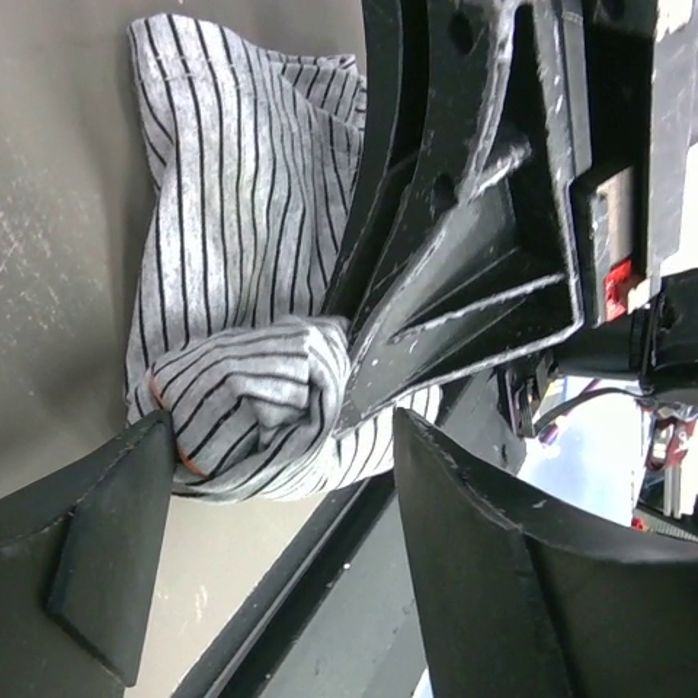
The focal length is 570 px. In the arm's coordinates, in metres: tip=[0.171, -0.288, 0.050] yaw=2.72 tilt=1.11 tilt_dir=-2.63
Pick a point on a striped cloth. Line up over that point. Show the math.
Striped cloth: pixel (252, 130)
Where the gripper would land: (281, 423)
Offset right in the picture ≈ 0.009 m (measured in the arm's xy plane; from this camera angle, the point appears left of the landing spot)
Offset up in the picture ≈ 0.082 m
Picture right, in the arm's axes = (cos(yaw), sin(yaw)) = (cos(2.72), sin(2.72)) = (-0.912, 0.409)
Picture up, in the arm's axes = (-sin(yaw), cos(yaw)) = (-0.409, -0.912)
Move = offset right × picture right + offset up × picture up = 0.009 × (-0.912, 0.409) + 0.082 × (-0.409, -0.912) = (-0.042, -0.071) m
Target = tip + move = (0.171, -0.288) + (-0.042, -0.071) = (0.129, -0.359) m
Length of the move = √((-0.042)² + (-0.071)²) = 0.082 m
Lined up before moving (within 0.02 m)? 0.082 ≥ 0.02, so no
